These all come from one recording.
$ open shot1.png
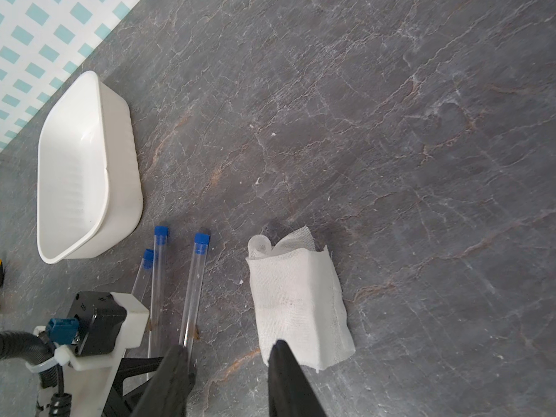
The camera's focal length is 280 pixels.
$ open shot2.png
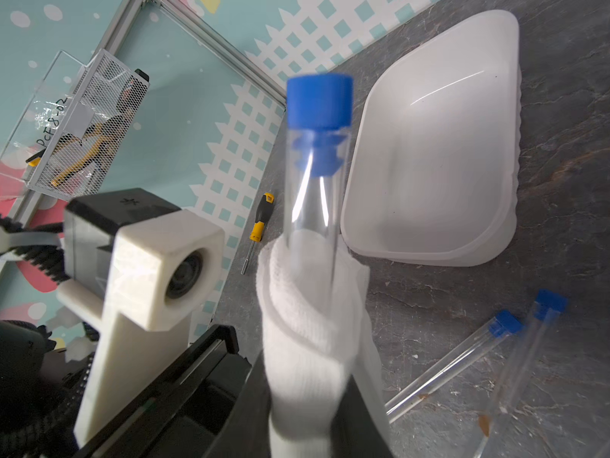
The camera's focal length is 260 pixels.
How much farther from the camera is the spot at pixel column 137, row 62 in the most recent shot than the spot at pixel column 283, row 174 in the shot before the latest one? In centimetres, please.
30 centimetres
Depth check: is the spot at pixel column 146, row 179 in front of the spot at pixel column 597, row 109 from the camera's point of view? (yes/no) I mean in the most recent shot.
no
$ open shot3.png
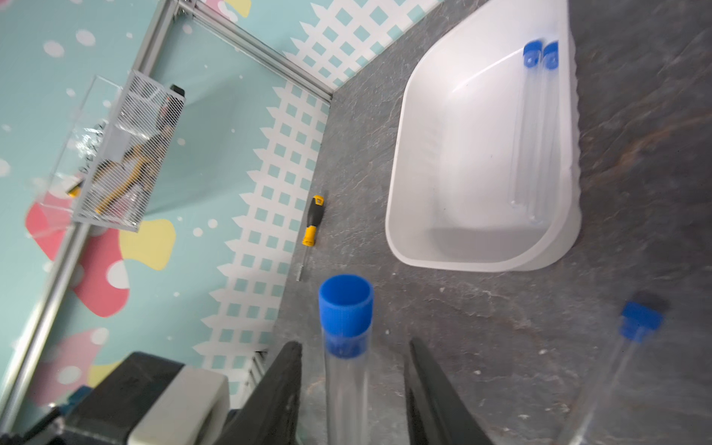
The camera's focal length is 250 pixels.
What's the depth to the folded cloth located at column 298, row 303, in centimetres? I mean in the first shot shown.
approx. 21 centimetres
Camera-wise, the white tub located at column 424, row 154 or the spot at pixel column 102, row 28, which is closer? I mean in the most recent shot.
the white tub located at column 424, row 154
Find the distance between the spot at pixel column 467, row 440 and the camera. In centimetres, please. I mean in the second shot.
approx. 21 centimetres
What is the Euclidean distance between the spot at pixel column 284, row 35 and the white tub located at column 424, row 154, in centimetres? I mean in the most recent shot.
approx. 55 centimetres
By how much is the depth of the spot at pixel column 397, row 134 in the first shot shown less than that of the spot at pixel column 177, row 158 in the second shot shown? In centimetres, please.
40 centimetres
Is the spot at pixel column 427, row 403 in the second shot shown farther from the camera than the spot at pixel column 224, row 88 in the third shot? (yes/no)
no
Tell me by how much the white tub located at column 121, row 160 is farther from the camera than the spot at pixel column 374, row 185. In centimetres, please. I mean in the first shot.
approx. 8 centimetres
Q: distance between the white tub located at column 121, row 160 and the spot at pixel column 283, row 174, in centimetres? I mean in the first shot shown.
approx. 21 centimetres
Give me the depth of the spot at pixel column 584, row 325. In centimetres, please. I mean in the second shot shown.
approx. 19 centimetres
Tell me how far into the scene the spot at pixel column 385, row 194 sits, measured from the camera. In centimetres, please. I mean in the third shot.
approx. 41 centimetres
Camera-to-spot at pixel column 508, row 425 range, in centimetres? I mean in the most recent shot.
approx. 21 centimetres
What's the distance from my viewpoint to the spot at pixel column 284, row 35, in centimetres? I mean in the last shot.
approx. 63 centimetres
